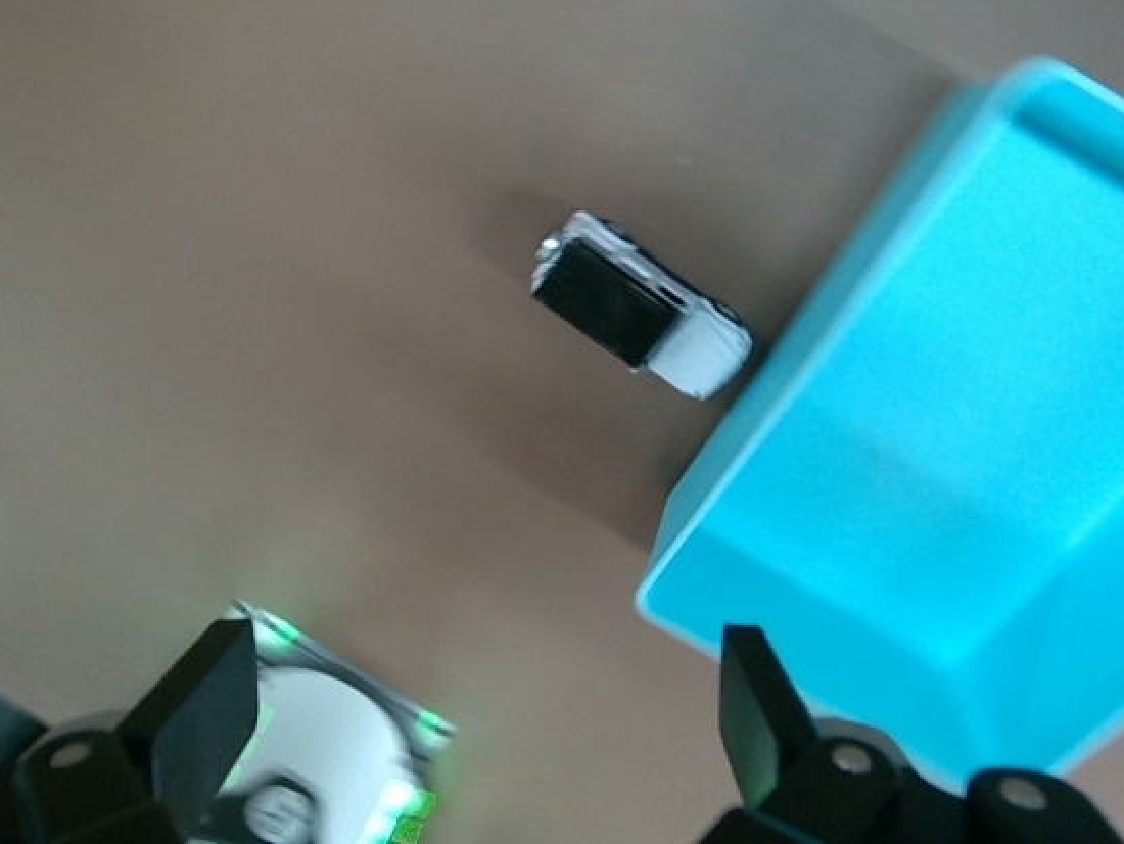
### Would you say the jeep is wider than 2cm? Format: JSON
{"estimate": true}

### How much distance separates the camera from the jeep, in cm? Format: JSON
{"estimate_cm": 41.0}

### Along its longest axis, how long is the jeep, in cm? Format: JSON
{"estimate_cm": 12.3}

